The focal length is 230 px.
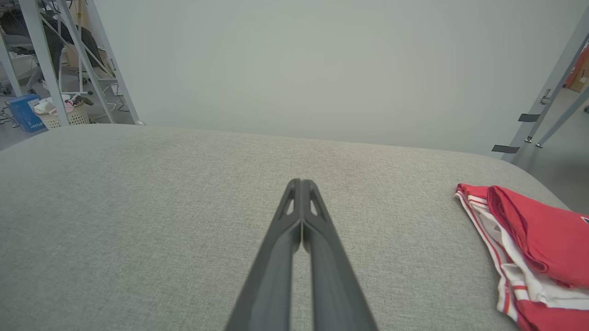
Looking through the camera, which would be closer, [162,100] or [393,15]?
[393,15]

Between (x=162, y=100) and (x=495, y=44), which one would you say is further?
(x=162, y=100)

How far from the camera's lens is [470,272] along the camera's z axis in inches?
8.71

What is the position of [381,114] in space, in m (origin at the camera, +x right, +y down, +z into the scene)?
(0.238, -0.135, 0.612)

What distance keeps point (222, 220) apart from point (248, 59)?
485 mm

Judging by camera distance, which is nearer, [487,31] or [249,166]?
[249,166]

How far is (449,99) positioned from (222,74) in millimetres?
608

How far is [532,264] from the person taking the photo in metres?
0.199

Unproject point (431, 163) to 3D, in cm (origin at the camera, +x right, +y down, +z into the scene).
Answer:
(24.3, -0.1, 39.3)

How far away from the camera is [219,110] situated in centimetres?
71.8

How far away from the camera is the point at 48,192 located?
0.312m

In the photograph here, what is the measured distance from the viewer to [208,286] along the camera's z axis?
21.0 centimetres

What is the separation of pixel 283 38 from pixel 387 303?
0.576 metres

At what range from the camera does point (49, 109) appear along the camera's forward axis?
1204mm

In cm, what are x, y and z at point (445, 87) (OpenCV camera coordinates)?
(37.1, -18.6, 54.2)

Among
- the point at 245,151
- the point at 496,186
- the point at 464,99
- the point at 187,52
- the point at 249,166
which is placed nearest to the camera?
the point at 496,186

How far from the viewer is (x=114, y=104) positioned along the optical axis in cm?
169.4

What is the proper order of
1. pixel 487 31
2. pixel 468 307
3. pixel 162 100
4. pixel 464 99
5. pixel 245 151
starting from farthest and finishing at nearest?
pixel 162 100, pixel 464 99, pixel 487 31, pixel 245 151, pixel 468 307

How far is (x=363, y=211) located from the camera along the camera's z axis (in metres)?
0.285

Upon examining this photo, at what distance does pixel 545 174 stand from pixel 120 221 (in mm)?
1586

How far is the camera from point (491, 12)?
441 millimetres

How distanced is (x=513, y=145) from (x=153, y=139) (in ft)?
2.891

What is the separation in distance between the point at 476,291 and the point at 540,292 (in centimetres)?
5.1
